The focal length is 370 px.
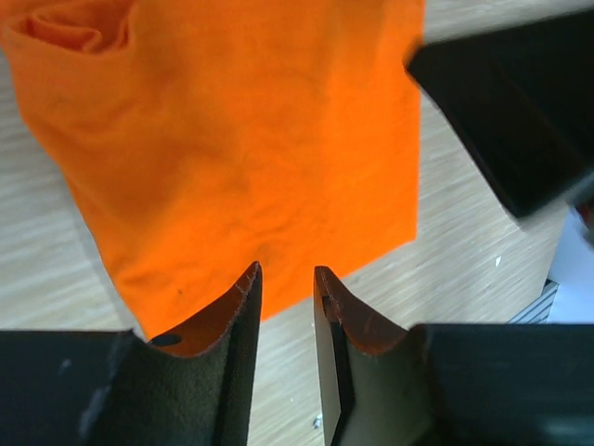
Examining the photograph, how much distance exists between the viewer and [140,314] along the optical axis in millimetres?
184

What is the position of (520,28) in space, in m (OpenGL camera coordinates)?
(0.069, 0.061, -0.111)

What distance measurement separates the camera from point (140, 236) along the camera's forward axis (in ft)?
0.571

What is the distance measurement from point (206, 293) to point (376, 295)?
0.179m

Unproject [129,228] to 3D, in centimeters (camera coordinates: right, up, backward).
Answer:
(-7.8, -0.1, -16.9)

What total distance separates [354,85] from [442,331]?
204 millimetres

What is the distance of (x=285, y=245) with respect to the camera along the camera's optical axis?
0.227 metres

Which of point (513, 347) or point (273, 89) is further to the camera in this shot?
point (273, 89)

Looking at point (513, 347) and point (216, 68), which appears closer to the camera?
point (513, 347)

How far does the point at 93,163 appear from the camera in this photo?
150mm

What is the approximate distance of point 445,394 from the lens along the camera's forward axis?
0.103 ft

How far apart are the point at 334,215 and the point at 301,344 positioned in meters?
0.123

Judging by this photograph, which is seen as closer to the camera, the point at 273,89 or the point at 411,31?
the point at 273,89

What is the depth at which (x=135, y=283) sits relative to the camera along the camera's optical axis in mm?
180

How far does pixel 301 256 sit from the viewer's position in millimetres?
238

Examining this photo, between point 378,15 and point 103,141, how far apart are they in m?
0.163

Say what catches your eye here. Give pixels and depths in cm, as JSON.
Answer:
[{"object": "orange t-shirt", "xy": [250, 139], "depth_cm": 18.7}]

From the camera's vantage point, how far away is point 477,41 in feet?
0.398
